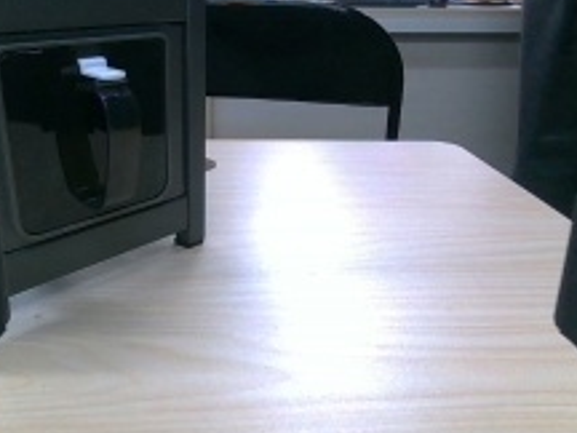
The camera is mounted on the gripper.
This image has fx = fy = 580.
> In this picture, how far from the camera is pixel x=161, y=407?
Somewhere near 14.5 centimeters.
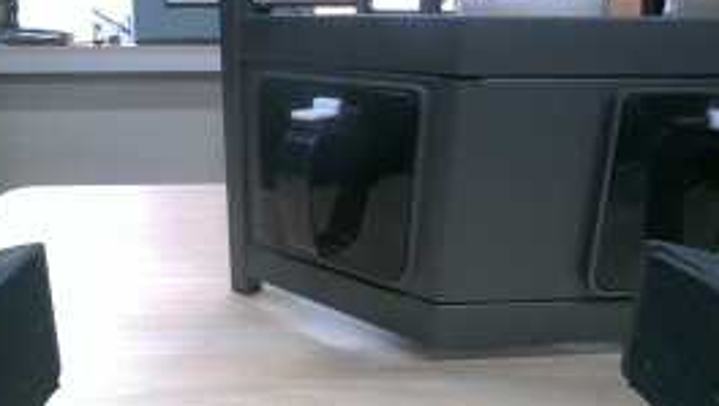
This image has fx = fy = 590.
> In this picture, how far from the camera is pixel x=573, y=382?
Somewhere near 28.8 centimeters.
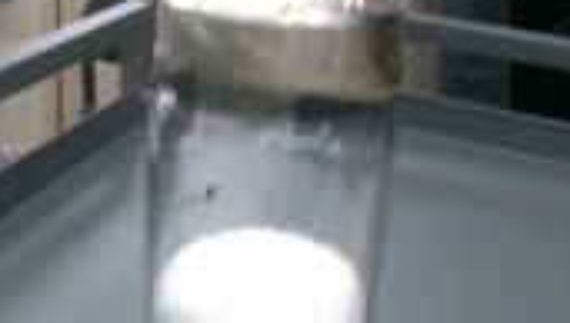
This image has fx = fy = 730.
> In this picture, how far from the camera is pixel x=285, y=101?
Somewhere near 15.4 centimeters.
